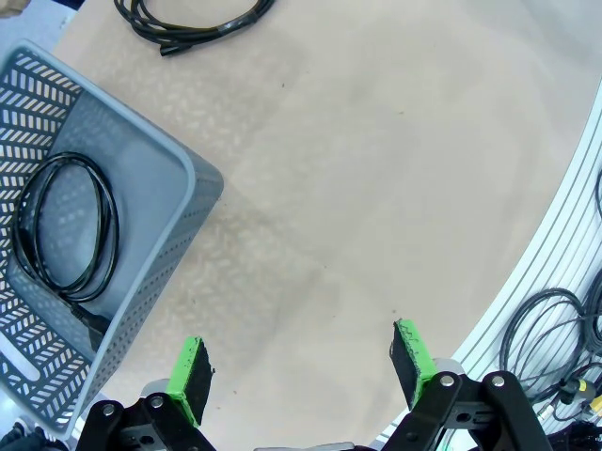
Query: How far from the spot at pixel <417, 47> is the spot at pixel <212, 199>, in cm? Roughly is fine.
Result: approximately 25 centimeters
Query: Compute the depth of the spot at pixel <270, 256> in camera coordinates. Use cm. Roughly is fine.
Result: approximately 33 centimeters
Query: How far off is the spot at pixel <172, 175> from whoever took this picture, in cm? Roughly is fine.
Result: approximately 31 centimeters
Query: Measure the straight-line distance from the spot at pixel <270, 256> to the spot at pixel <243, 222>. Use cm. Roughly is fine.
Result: approximately 4 centimeters
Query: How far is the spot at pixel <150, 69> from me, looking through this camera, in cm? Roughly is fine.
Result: approximately 30 centimeters
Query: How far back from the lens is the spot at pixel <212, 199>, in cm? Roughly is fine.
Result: approximately 28 centimeters
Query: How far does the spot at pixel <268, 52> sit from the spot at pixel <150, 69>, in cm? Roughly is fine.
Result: approximately 12 centimeters
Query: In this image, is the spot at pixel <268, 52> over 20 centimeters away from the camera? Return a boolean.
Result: true
